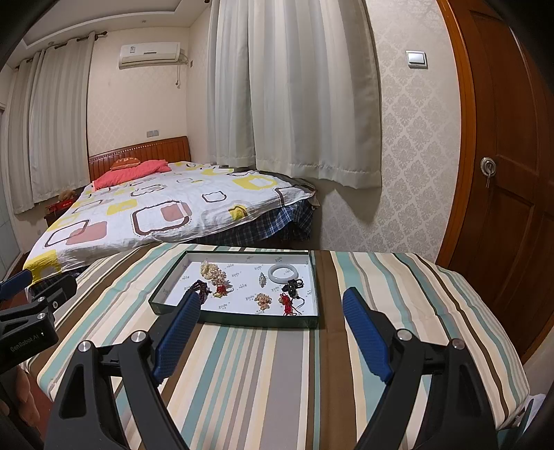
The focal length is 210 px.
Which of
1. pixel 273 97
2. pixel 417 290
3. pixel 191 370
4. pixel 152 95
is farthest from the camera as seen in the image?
pixel 152 95

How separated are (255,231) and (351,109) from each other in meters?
0.704

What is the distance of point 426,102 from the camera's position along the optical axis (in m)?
0.518

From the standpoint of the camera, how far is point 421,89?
0.506 meters

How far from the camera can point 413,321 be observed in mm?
327

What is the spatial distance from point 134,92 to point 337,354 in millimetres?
3101

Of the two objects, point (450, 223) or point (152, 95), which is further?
point (152, 95)

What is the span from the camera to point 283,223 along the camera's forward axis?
1.001m

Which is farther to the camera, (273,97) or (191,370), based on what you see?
(273,97)

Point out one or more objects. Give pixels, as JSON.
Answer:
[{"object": "light switch", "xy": [416, 58]}, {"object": "wooden door", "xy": [512, 172]}]

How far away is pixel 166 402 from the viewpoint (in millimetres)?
209

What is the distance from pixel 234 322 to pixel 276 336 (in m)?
0.080

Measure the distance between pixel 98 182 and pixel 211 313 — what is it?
2.259 metres

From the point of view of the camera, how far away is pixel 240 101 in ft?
4.007

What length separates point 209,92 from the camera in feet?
4.904

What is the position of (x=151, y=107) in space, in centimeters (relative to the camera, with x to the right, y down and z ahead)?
(-153.5, -167.3, 203.7)

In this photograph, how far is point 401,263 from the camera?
52.4cm

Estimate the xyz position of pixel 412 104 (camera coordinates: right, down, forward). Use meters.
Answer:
(0.562, -0.526, 0.570)
